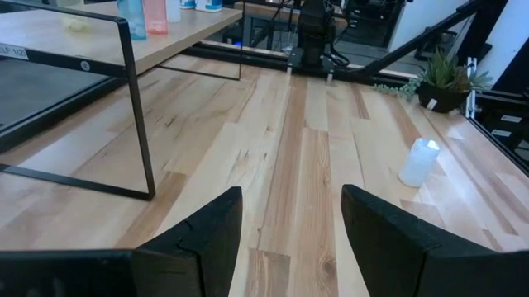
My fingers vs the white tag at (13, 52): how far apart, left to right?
Left 0.216 m.
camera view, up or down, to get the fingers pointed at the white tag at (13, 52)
Up.
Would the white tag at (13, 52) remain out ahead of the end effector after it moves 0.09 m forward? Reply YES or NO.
YES.
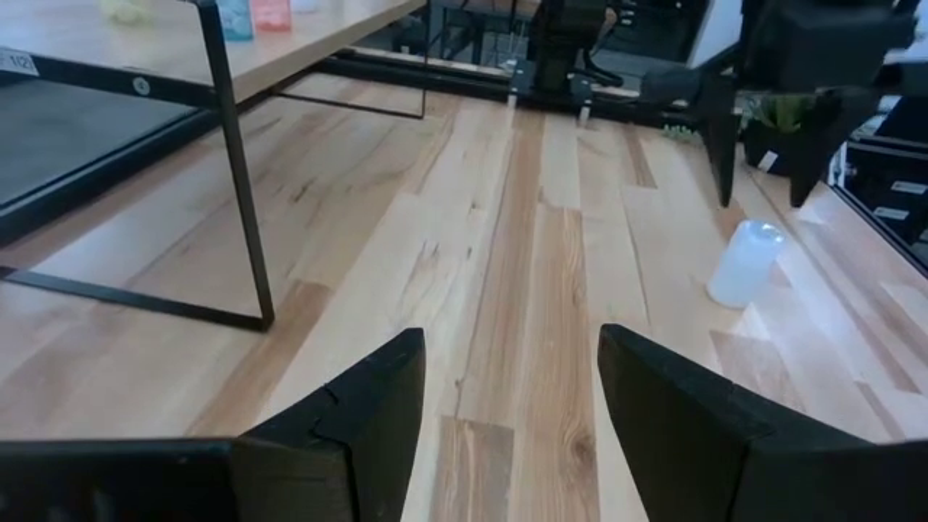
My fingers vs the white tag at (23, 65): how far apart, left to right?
Left 0.209 m.
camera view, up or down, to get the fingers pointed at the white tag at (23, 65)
Up.
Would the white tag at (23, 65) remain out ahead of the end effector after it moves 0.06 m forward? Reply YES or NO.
YES.
